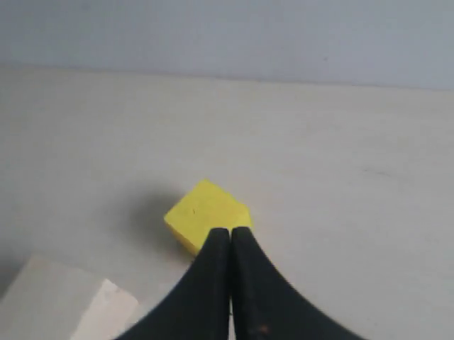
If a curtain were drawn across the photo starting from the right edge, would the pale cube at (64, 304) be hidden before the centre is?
No
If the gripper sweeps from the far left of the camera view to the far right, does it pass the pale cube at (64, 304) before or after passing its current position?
Before
